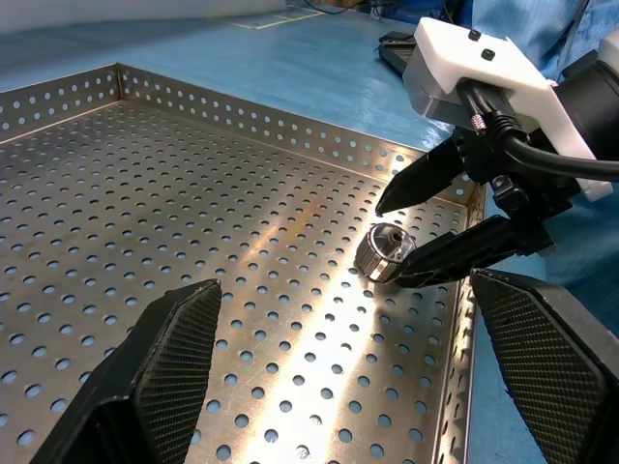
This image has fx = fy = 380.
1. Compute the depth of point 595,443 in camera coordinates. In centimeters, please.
6.2 centimeters.
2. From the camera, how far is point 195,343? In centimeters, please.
8.6 centimeters.
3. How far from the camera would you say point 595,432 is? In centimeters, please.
6.1 centimeters.
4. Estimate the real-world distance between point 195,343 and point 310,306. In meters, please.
0.149 meters.
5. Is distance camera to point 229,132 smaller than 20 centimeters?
No.
